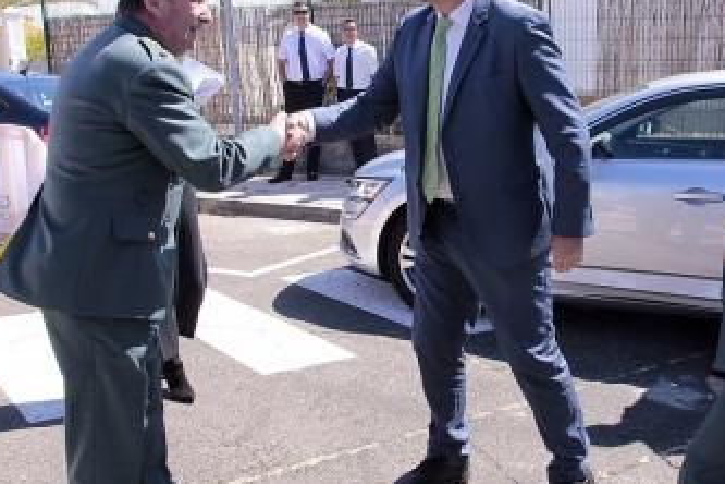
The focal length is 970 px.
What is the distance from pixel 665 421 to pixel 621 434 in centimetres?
25

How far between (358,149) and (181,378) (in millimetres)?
7042

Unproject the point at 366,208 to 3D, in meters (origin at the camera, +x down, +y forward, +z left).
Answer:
(-0.22, 6.28, -0.04)

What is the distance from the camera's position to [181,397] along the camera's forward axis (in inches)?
185

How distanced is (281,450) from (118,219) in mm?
1687

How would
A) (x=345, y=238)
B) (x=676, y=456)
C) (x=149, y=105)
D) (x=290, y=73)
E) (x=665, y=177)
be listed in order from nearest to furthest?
(x=149, y=105) < (x=676, y=456) < (x=665, y=177) < (x=345, y=238) < (x=290, y=73)

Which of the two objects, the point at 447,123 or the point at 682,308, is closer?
the point at 447,123

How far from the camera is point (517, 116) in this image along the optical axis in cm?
319

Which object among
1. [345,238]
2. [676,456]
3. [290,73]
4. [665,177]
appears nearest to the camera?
[676,456]

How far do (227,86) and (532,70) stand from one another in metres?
9.82

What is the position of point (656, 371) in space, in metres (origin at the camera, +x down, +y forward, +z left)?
(0.67, 4.94, -1.53)

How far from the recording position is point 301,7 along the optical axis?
10.8 meters

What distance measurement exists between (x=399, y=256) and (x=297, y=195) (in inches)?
171

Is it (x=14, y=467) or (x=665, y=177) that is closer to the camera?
(x=14, y=467)

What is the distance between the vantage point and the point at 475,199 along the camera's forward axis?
323cm

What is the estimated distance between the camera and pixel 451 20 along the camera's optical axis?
3.27 metres

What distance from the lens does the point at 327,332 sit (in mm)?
5868

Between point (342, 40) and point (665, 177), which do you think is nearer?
point (665, 177)

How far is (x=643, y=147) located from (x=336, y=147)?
6643 mm

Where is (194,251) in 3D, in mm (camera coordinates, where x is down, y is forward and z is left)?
(39, 4681, 778)

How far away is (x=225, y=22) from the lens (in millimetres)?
11829

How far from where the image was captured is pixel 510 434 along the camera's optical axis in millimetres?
4243

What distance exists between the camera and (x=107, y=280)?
288cm
